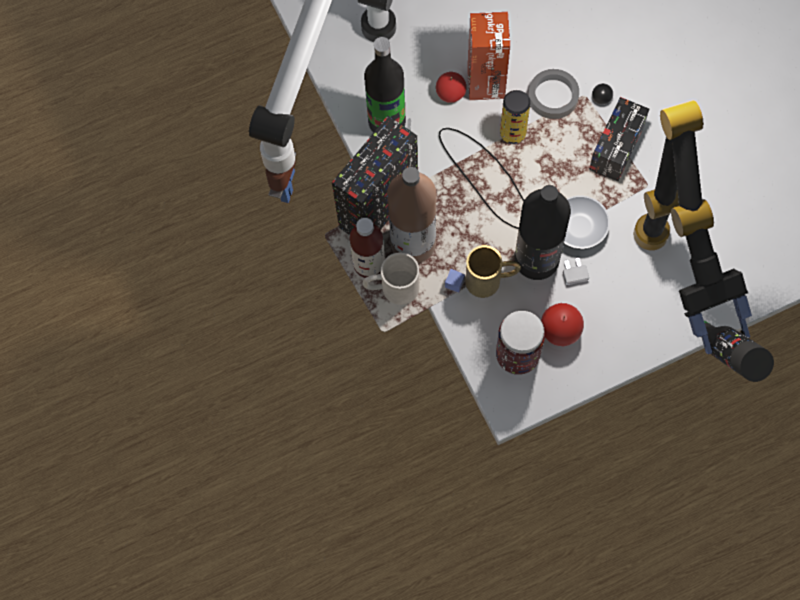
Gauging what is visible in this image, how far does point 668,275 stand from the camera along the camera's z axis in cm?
269.8

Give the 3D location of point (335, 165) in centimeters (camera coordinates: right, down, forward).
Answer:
(-17.3, -36.2, 377.7)

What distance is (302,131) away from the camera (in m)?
3.81

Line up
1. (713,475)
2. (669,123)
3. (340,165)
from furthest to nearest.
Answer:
1. (340,165)
2. (713,475)
3. (669,123)

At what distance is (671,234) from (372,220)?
584 mm

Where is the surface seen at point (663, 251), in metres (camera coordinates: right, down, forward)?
(0.509, -0.094, 2.715)

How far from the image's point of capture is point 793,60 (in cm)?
285.0

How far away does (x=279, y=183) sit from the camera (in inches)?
96.35

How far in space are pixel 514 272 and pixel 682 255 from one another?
1.096 feet

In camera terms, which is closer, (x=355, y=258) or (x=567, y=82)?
(x=355, y=258)

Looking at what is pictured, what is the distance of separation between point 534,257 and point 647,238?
247mm

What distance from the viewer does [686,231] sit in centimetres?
236.0

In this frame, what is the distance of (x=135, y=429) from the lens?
353.9 centimetres

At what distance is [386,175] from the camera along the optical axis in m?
2.56

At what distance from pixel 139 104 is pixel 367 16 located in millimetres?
1181

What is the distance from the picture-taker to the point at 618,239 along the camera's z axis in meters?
2.73

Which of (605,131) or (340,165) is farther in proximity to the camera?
(340,165)
